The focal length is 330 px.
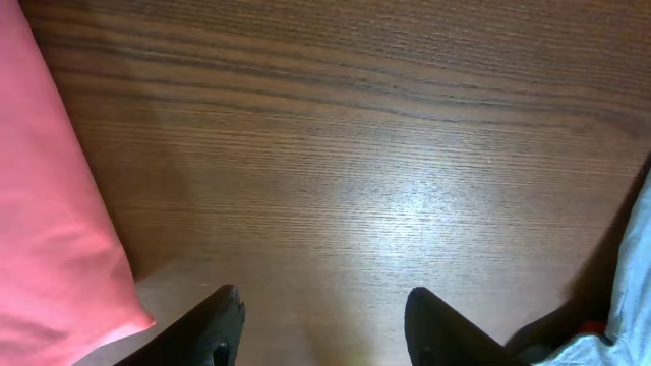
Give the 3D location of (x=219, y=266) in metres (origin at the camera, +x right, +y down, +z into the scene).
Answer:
(-0.072, 0.059, 0.230)

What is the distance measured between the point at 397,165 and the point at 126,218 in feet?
0.56

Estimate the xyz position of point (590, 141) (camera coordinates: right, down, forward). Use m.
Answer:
(0.173, -0.026, 0.212)

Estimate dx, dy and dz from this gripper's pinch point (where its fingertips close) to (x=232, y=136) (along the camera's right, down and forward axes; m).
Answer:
(-0.050, -0.060, 0.089)

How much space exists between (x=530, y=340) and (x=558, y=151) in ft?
0.69

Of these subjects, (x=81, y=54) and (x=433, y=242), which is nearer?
(x=81, y=54)

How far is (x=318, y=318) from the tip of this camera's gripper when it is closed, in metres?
0.19

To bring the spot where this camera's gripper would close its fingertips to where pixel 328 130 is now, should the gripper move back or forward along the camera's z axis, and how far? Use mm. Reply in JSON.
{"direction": "forward", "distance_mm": 94}

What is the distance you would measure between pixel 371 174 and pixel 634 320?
0.878 ft

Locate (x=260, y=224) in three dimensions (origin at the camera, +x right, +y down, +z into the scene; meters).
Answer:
(-0.040, 0.028, 0.215)

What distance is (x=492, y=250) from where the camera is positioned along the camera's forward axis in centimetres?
25.1

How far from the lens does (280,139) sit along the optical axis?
0.618 feet

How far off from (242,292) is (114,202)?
0.11m

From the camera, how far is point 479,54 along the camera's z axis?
17.7 cm

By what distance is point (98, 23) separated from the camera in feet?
0.49

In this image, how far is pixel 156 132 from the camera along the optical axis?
17.9 centimetres

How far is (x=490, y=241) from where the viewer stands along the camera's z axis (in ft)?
0.81

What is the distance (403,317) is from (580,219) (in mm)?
156

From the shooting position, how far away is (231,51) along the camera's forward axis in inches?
6.41

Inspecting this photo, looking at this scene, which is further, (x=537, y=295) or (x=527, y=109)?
(x=537, y=295)

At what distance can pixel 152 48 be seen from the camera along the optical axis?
6.23 inches

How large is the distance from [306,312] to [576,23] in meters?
0.26

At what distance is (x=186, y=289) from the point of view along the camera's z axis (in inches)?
9.32

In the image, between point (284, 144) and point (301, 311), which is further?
point (301, 311)

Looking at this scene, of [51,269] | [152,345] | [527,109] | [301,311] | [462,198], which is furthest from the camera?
[301,311]

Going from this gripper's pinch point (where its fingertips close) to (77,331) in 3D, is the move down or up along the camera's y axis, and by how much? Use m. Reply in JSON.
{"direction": "down", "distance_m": 0.041}

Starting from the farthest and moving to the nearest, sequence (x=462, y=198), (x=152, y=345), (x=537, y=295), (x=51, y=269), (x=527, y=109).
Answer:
(x=537, y=295) > (x=462, y=198) > (x=527, y=109) > (x=51, y=269) > (x=152, y=345)
